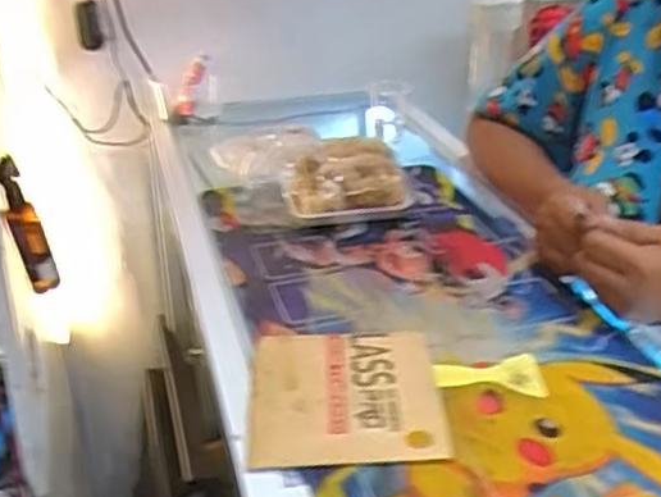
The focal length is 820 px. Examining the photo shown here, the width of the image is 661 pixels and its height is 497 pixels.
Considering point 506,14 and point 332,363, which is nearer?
point 332,363

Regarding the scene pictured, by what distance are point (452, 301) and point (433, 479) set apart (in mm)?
233

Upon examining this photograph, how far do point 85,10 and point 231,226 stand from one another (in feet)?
1.332

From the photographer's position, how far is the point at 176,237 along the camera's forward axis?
52.16 inches

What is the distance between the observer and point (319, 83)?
1.448 m

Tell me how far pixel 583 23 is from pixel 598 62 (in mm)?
48

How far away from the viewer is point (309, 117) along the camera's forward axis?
4.203 feet

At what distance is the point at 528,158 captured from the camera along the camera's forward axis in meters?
0.965

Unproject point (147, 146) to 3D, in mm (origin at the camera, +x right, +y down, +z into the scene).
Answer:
(-266, -149, 1197)

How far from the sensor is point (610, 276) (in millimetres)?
672

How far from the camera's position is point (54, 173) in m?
1.264

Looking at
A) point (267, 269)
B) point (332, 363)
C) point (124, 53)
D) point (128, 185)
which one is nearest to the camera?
point (332, 363)

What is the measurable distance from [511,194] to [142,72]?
0.520 m

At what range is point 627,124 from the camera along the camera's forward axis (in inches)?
31.66

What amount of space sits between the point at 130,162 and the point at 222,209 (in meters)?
0.376

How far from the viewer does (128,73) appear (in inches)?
44.46

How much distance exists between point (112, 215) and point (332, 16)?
47.4 centimetres

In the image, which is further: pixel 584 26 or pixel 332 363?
pixel 584 26

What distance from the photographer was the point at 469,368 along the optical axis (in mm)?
644

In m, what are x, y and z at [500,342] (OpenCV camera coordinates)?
(0.141, 0.078, 0.677)

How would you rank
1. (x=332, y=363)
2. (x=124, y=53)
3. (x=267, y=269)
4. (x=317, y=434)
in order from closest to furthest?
(x=317, y=434)
(x=332, y=363)
(x=267, y=269)
(x=124, y=53)

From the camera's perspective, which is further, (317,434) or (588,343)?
(588,343)

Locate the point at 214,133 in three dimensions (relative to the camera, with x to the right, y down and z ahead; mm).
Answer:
(-175, -173, 1235)
